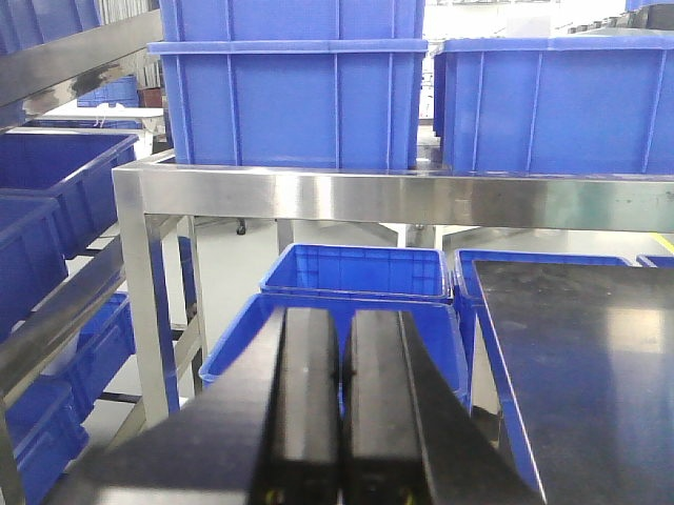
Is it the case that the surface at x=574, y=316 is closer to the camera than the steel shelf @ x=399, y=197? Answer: Yes.
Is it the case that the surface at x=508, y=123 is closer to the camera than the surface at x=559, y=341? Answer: No.
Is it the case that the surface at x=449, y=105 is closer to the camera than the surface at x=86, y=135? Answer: Yes.
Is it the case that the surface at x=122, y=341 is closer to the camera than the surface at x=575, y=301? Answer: No.
